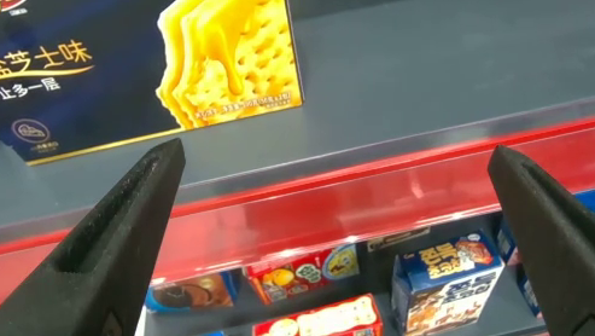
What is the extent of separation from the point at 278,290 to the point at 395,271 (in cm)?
17.8

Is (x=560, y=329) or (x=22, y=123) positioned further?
(x=22, y=123)

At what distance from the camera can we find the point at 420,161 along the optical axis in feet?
0.668

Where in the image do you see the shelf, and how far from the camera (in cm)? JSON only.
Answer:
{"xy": [438, 94], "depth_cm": 21.7}

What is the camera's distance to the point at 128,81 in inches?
7.57

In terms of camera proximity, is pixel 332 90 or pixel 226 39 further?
pixel 332 90

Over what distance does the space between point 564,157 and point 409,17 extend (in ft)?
0.426

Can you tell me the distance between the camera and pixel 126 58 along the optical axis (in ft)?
0.604

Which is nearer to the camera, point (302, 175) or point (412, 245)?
point (302, 175)

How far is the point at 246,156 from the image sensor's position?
0.204 m

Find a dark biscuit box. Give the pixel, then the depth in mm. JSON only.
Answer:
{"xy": [126, 54], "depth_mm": 183}

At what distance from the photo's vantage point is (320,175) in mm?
203

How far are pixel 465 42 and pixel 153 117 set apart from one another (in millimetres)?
189

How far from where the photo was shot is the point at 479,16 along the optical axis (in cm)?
25.9

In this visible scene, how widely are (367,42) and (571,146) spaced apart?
13.0cm

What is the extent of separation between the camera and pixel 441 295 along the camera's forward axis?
1.351 feet

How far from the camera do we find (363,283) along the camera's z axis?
1.769ft

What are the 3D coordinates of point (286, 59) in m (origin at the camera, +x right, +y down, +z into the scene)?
(-0.005, -0.054, 0.199)

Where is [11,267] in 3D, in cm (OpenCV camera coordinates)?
(-14.7, 5.1, 20.4)
